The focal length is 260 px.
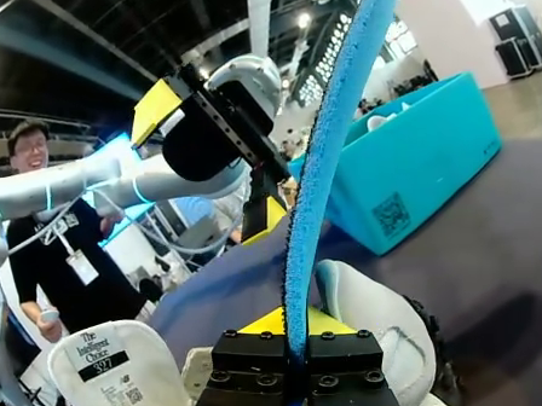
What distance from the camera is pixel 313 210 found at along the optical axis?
7.0 cm

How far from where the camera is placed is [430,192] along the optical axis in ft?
0.933

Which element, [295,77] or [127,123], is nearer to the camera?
[127,123]

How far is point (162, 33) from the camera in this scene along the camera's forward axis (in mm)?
4596

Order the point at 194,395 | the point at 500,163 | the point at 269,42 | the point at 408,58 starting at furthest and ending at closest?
the point at 269,42 → the point at 408,58 → the point at 500,163 → the point at 194,395

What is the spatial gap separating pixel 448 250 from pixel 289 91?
7.693 m

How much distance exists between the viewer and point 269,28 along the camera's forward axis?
19.005 ft

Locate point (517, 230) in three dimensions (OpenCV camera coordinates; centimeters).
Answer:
(23.6, 2.4, 15.9)

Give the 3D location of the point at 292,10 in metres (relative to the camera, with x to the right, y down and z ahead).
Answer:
(0.409, -5.335, 5.540)

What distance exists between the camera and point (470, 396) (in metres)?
0.084

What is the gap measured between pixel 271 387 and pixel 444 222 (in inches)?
11.53

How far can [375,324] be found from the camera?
0.296 feet

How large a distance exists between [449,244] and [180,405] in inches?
11.25

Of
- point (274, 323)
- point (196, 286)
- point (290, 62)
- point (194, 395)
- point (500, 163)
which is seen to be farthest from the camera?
point (290, 62)

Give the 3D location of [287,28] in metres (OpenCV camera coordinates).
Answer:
(0.330, -5.160, 6.226)

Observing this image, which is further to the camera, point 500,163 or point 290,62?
point 290,62

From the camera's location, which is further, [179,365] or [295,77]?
[295,77]

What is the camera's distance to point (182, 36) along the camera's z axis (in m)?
5.058

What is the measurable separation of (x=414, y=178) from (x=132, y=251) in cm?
409.6

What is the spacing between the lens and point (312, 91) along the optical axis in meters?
6.979

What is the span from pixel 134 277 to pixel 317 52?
7.591m

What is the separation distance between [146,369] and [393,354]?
0.134 m

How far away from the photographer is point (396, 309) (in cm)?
9.4
